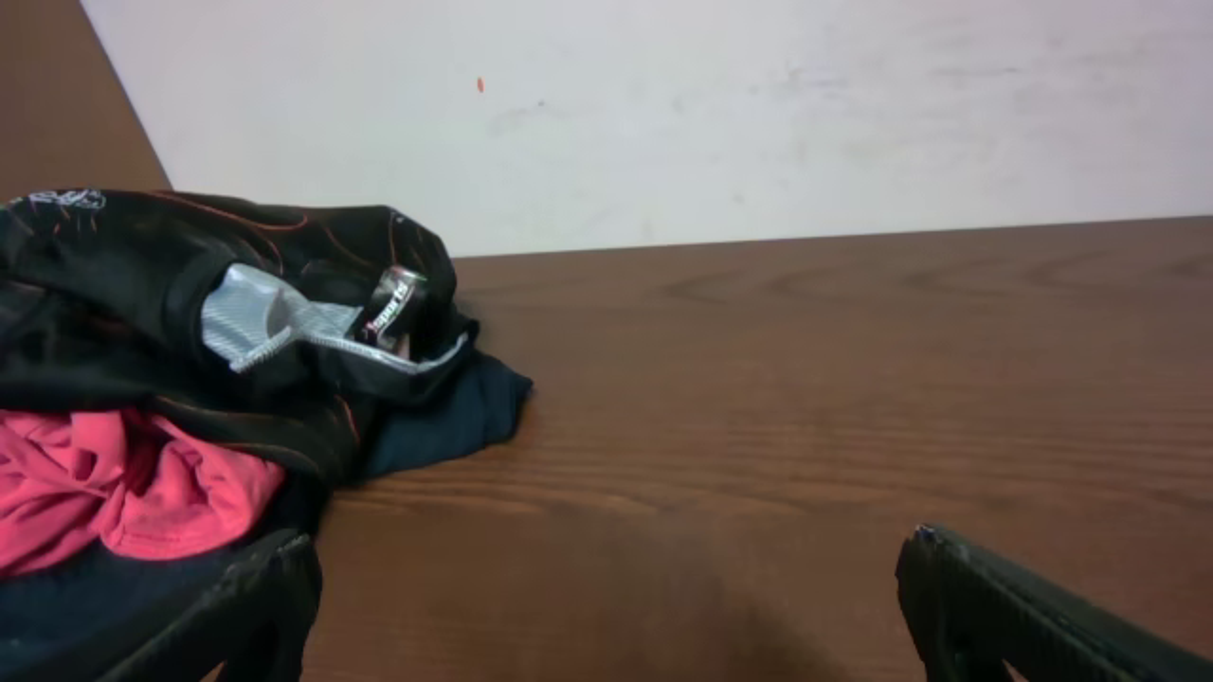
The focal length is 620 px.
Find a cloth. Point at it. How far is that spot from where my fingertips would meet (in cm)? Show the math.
Where the fingertips would meet: pixel (605, 559), depth ≈ 9.5 cm
Cloth: pixel (444, 432), depth ≈ 36.9 cm
Ahead = object depth - fingertip depth = 36.9 - 9.5 = 27.4 cm
Right of the fingertips ≈ -9.9 cm
Down from the fingertips ≈ 2.1 cm
Straight-line distance = √(ahead² + right² + down²) = √(27.4² + (-9.9)² + 2.1²) = 29.2 cm
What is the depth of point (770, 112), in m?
0.546
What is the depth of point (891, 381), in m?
0.395
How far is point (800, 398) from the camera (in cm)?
39.2
